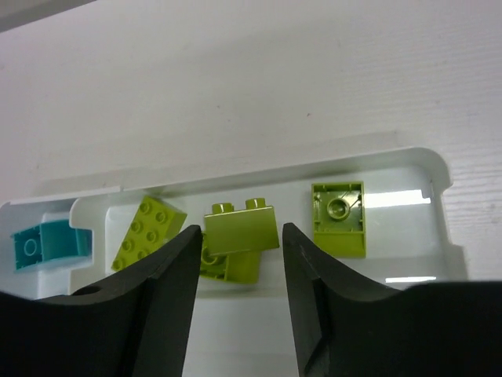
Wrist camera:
tool tip to the lime brick at pixel (240, 223) = 0.3 in
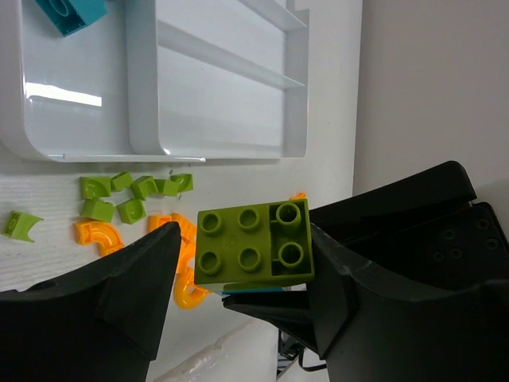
tool tip to the top lime green brick = 1.1 in
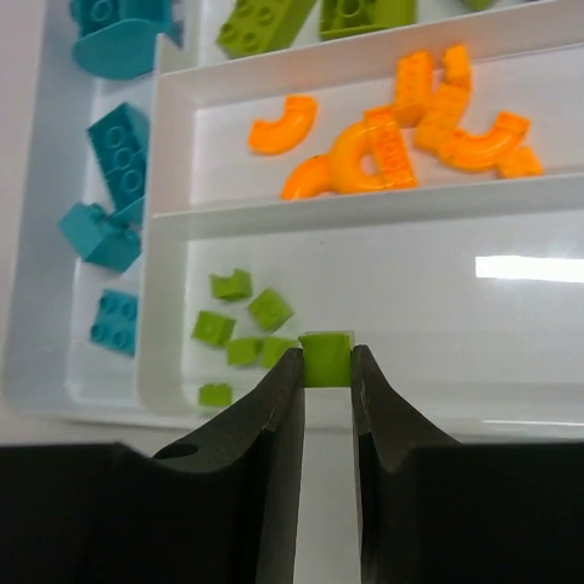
tool tip to the white tray at pixel (539, 342) = 4.5 in
